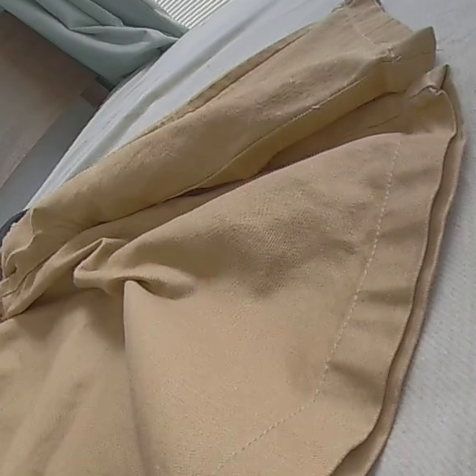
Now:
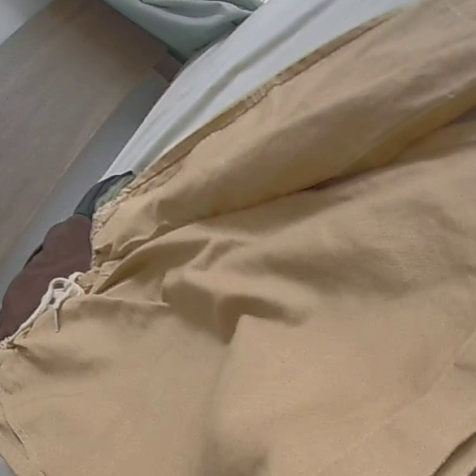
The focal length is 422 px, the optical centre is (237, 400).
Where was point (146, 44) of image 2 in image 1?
[73, 71]
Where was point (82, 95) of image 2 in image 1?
[7, 124]
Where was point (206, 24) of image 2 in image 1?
[132, 51]
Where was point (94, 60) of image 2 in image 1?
[20, 88]
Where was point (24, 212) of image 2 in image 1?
out of view
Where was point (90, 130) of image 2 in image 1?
[15, 160]
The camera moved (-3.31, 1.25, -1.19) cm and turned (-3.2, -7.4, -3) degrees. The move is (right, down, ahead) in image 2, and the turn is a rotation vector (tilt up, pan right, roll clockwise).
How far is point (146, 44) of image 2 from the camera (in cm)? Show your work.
Match in image 1: (73, 71)
Lens distortion: too large to triangulate
Estimated depth ≈ 111.3 cm
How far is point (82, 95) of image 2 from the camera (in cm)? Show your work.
Match in image 1: (7, 124)
Lens distortion: too large to triangulate
Estimated depth ≈ 102.2 cm
